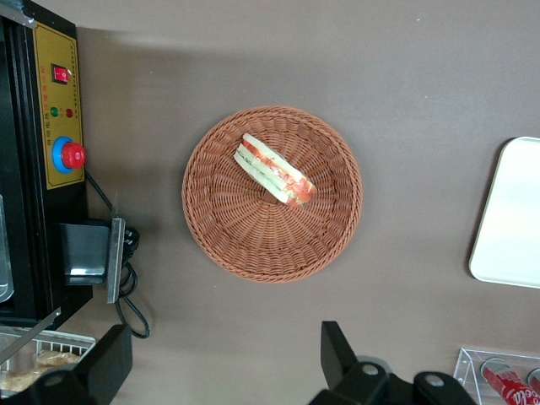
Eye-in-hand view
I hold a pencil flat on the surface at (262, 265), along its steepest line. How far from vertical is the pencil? 40 deg.
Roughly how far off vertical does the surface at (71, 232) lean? 70 deg.
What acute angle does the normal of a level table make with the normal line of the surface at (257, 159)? 47 deg.
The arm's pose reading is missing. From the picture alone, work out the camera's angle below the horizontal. 78 deg.
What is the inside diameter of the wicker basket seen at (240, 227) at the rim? 0.273 metres.
